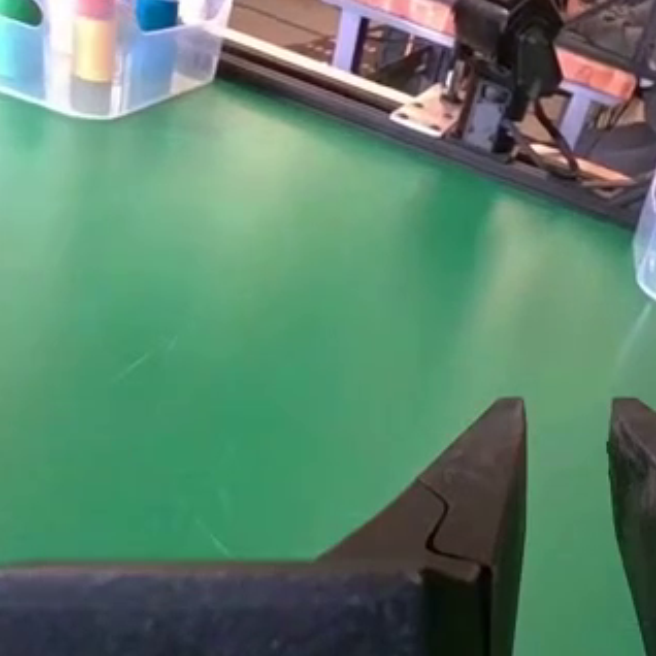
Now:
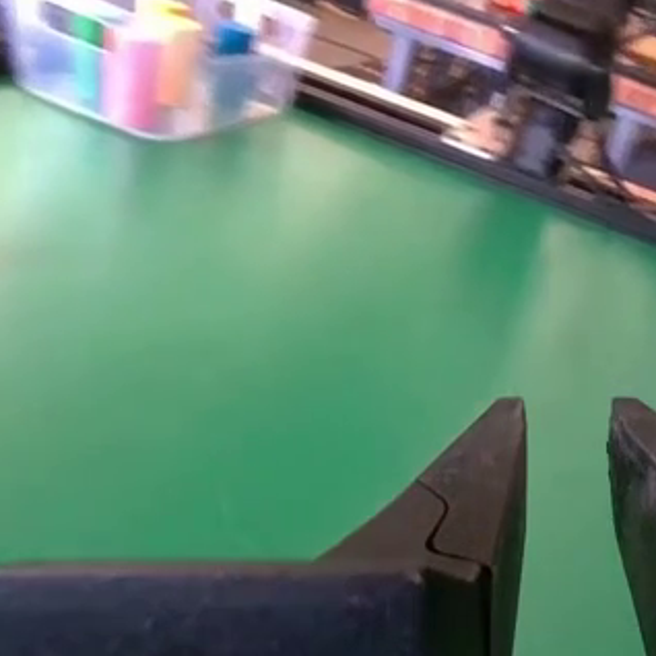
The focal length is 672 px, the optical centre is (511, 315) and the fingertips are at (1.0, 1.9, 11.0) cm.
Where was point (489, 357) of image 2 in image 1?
[441, 338]
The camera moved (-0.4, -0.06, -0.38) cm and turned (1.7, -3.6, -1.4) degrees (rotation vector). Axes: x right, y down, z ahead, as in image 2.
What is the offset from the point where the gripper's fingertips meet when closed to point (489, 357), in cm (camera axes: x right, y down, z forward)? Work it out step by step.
Match in image 1: (441, 338)
Lens distortion: small
With the camera's turn undone = (441, 338) rotated by (-1.7, 3.6, 1.4) degrees = (483, 357)
Parallax in x = 483 - 489 = -6 px, too small to triangulate
Depth ≈ 35.9 cm
Right of the camera = (x - centre x) · depth / focal length = (489 - 511) · 35.9 / 672 = -1.2 cm
Down from the camera = (y - centre y) · depth / focal length = (357 - 315) · 35.9 / 672 = 2.2 cm
Offset = (right, down, depth) - fingertips = (-1.2, 2.2, 35.9) - (1.0, 1.9, 11.0) = (-2.2, 0.3, 24.9) cm
Would closing now pinch that exact spot? no
